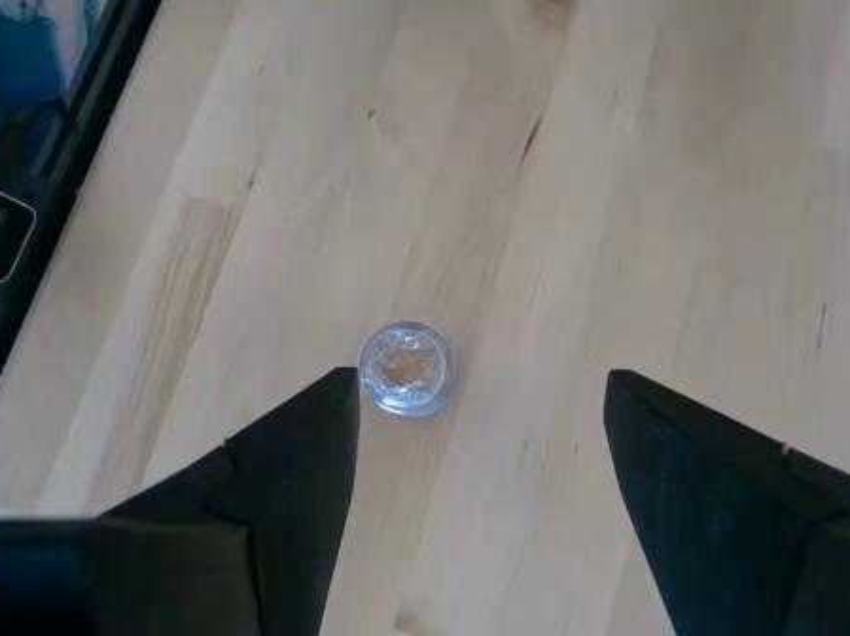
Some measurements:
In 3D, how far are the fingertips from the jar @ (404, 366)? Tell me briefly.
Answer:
Looks like 0.148m.
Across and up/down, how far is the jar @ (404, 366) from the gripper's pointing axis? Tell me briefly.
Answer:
It's 0.021m to the left and 0.063m down.
